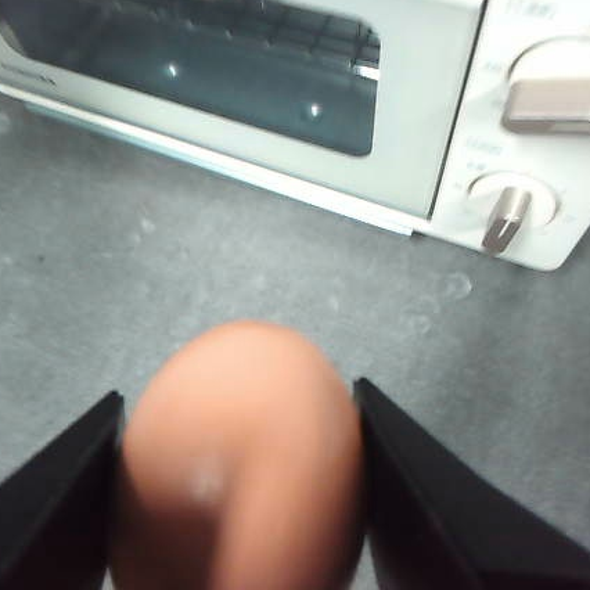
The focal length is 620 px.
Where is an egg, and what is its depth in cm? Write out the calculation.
Position in the image: (240, 475)
Edge pixels: (121, 455), (362, 455)
Size in pixels = 362 - 121 = 241 px
True size ~ 3.8 cm
Depth = focal length * true size / size in pixels = 620 * 3.8 / 241 = 9.8 cm
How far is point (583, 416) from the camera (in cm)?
30.6
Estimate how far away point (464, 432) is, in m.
0.310
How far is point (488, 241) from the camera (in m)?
0.278
